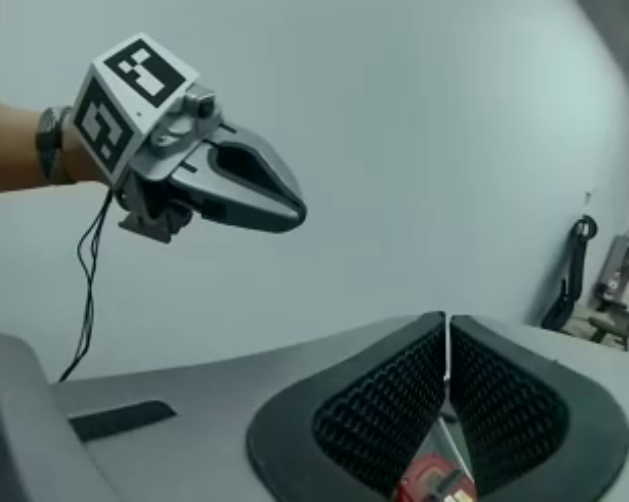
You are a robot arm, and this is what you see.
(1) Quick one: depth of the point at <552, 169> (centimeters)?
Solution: Roughly 117 cm.
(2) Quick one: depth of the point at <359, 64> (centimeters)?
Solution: Roughly 73 cm.
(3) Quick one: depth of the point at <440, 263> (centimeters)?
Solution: Roughly 118 cm.
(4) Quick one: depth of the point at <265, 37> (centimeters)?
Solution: Roughly 65 cm.
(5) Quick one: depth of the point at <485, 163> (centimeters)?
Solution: Roughly 101 cm.
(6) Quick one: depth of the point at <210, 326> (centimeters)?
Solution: Roughly 98 cm.
